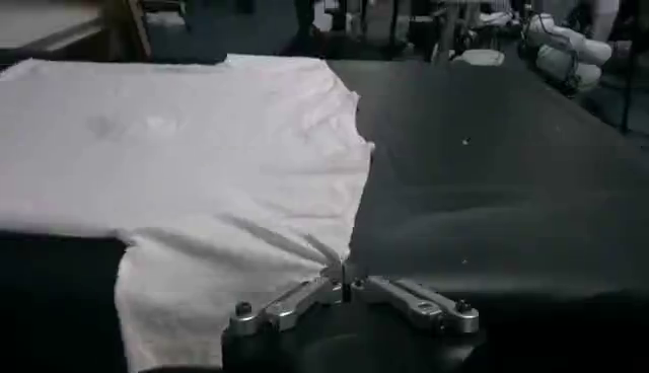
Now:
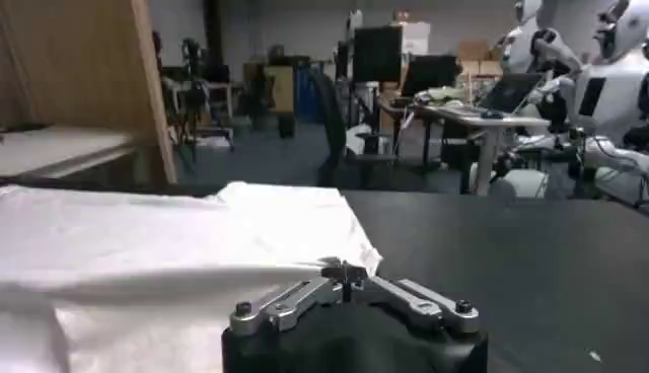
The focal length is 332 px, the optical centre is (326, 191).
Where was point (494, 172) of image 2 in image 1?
[453, 51]
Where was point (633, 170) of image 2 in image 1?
[565, 48]
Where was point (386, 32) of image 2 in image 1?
out of view
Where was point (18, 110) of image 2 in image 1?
out of view
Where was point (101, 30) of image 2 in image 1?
out of view
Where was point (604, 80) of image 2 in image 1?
out of view
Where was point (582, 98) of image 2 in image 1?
out of view
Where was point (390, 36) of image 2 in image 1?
out of view
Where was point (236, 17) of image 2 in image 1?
out of view
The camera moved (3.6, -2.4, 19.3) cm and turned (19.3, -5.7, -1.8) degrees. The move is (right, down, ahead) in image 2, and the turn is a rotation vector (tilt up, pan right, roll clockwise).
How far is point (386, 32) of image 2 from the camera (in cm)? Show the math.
In image 1: out of view, so can't triangulate
Estimated depth: about 207.5 cm
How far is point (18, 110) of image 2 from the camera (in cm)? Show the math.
In image 1: out of view, so can't triangulate
Estimated depth: about 133.8 cm
